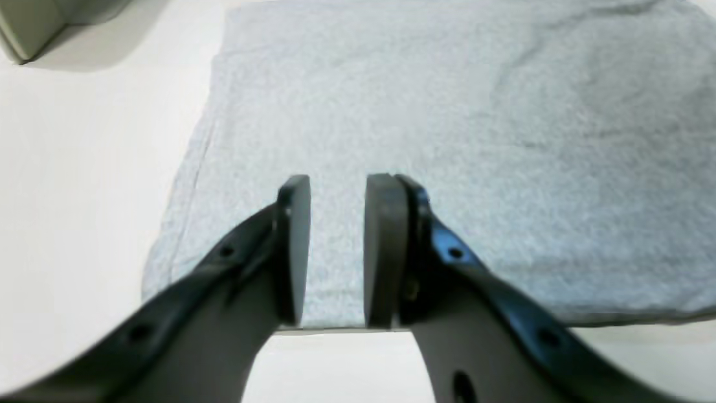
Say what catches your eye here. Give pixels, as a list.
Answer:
- T-shirt (448, 111)
- beige block (28, 20)

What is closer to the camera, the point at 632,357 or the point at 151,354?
the point at 151,354

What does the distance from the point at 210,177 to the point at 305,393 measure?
0.18 m

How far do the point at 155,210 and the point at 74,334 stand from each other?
0.10 metres

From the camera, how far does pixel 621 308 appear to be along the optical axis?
21.8 centimetres

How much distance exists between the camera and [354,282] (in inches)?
9.17

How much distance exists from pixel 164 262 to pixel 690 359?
33.7 cm

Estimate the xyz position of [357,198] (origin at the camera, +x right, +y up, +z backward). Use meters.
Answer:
(-0.001, 0.002, -0.274)

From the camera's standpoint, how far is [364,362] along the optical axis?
20.2 cm

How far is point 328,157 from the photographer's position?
0.30 meters

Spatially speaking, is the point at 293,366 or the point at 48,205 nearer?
the point at 293,366

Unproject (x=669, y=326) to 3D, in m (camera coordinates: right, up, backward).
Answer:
(0.191, -0.077, -0.214)

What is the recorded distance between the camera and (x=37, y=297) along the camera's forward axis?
9.10 inches

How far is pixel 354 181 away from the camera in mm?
285

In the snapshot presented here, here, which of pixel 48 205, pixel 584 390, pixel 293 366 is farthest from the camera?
pixel 48 205

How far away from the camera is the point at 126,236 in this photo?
26.0 cm

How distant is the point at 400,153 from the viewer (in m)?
0.30

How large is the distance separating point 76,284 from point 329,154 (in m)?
0.21
